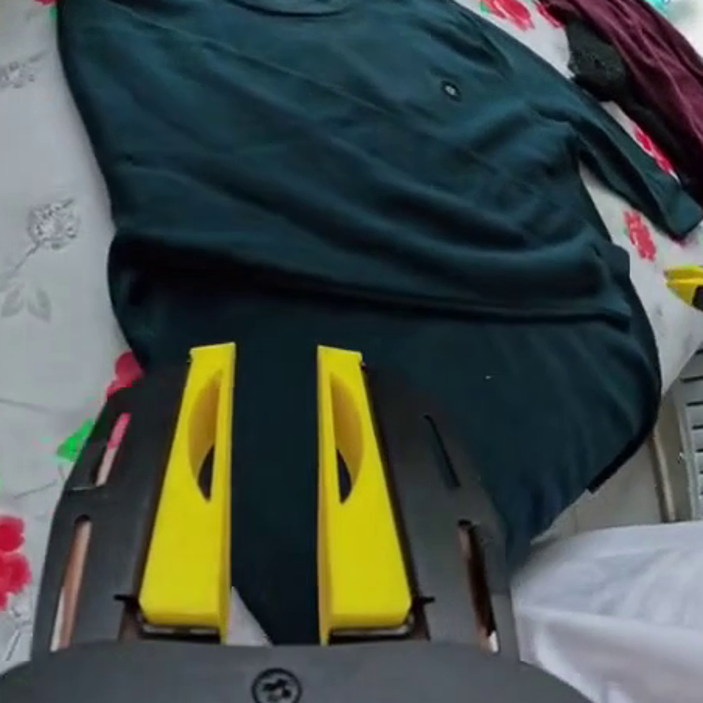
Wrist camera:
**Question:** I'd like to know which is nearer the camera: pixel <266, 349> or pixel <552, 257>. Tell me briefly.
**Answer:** Going with pixel <266, 349>.

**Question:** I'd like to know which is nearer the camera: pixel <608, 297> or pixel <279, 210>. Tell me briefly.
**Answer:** Going with pixel <279, 210>.

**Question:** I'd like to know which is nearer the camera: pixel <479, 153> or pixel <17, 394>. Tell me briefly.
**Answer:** Going with pixel <17, 394>.

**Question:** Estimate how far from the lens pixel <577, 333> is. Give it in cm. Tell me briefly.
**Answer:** It's about 36.4 cm away.

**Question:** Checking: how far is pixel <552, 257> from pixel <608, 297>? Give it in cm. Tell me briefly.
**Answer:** About 9.1 cm.

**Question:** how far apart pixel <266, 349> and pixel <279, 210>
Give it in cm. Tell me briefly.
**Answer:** I get 8.8 cm.

